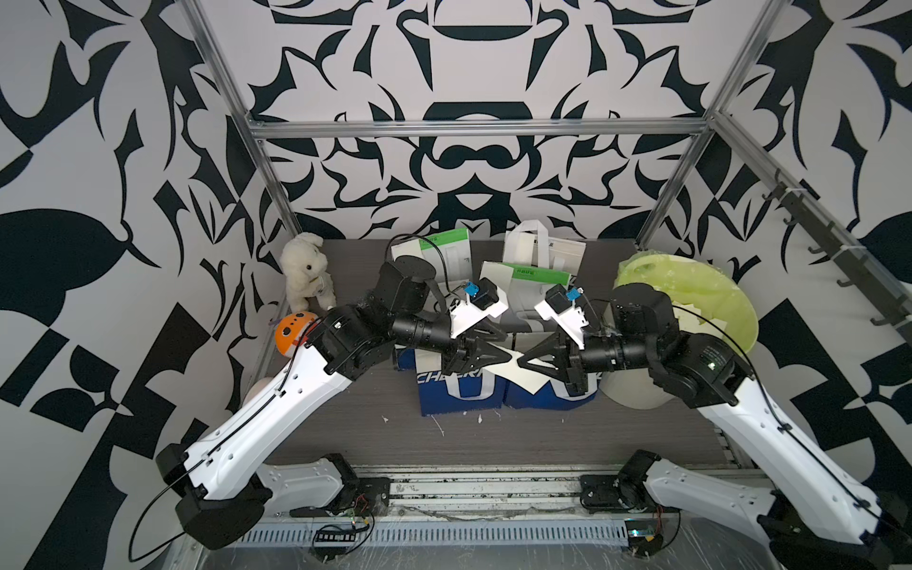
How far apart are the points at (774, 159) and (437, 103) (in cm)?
77.8
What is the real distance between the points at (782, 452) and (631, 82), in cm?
84.4
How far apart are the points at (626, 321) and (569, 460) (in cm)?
48.7
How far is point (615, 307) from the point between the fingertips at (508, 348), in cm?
17.3
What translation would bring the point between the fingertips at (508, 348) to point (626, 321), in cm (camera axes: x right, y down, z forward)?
14.1, -5.4, -9.4
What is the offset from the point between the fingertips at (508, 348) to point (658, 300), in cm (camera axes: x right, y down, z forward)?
16.8, -8.2, -12.0
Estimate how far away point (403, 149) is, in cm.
103.3
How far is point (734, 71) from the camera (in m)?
0.85
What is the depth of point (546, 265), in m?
0.85
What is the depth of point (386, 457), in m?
0.81
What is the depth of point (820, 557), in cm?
39.9
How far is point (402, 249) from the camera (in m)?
0.88
